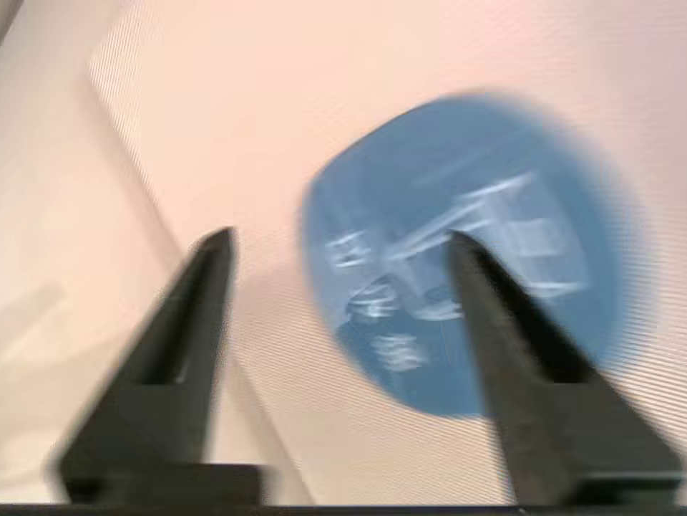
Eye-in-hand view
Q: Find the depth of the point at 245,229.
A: I'd say 0.199 m.
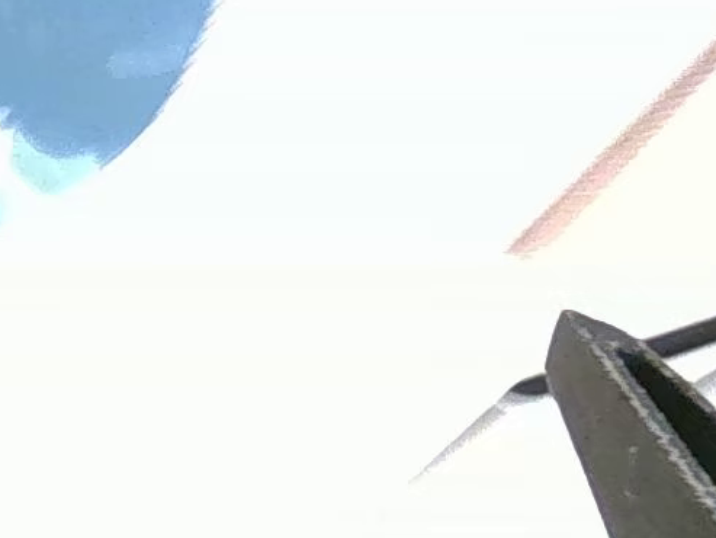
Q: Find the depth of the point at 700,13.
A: I'd say 0.189 m.
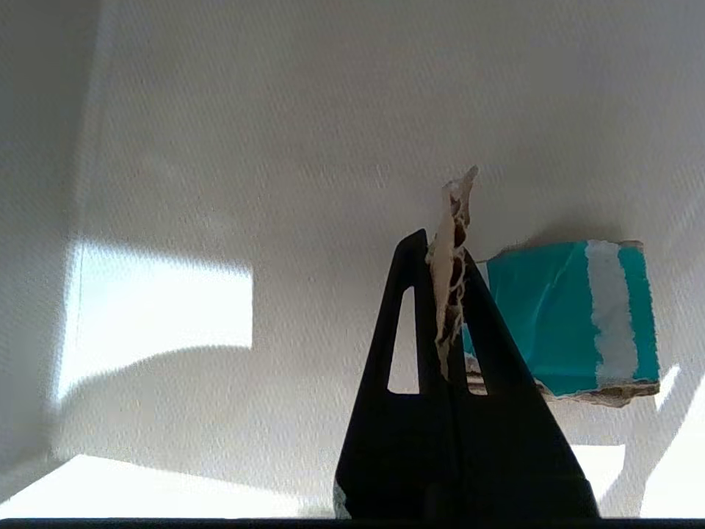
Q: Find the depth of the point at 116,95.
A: I'd say 0.163 m.
